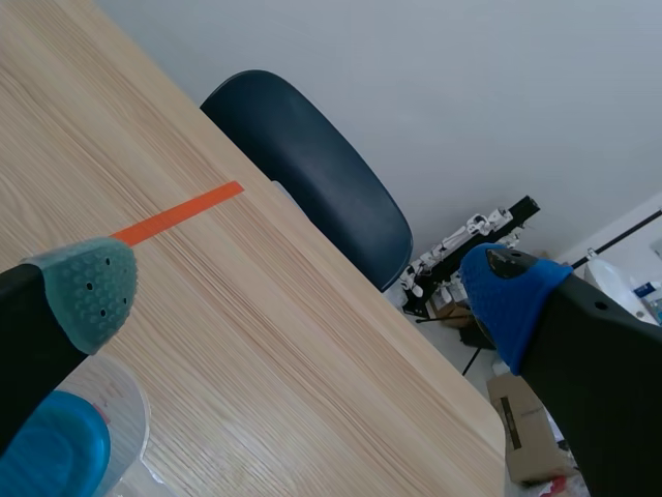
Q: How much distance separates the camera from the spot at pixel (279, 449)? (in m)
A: Estimated at 0.367 metres.
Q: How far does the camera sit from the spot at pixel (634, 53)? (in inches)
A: The spot at pixel (634, 53) sits about 51.6 inches away.
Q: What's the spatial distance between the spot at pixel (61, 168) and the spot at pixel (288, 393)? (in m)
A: Around 0.318 metres.
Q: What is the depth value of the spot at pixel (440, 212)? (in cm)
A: Approximately 172.8 centimetres.
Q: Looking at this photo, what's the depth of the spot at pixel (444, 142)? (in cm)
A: 144.1 centimetres, roughly.
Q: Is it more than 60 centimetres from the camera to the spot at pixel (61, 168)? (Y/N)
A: N
